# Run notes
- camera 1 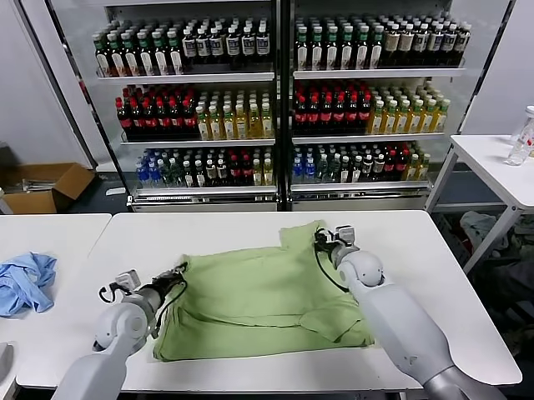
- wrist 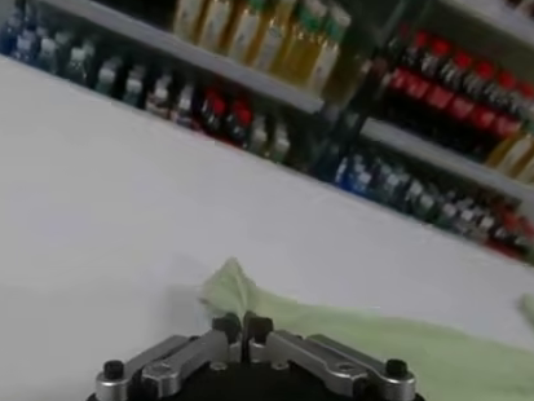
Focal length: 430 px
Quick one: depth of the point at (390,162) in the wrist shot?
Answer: 1.456 meters.
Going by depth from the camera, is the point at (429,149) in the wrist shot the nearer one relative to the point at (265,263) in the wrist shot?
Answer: Nope.
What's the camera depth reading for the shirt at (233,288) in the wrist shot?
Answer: 0.268 meters.
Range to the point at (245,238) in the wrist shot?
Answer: 0.314 meters.
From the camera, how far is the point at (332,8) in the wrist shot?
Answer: 1.155 meters.
